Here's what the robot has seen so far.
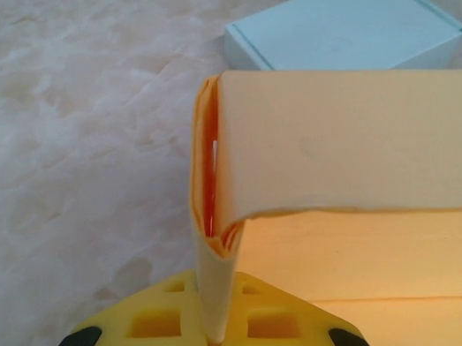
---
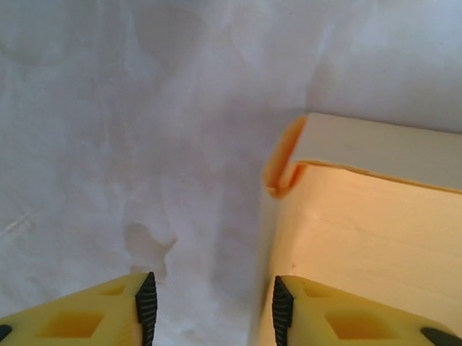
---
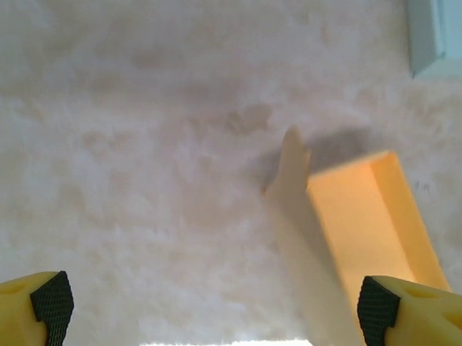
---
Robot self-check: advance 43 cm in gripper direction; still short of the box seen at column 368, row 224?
No
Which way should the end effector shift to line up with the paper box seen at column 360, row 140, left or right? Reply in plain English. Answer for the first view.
Relative to the gripper, the paper box seen at column 360, row 140 is on the right.
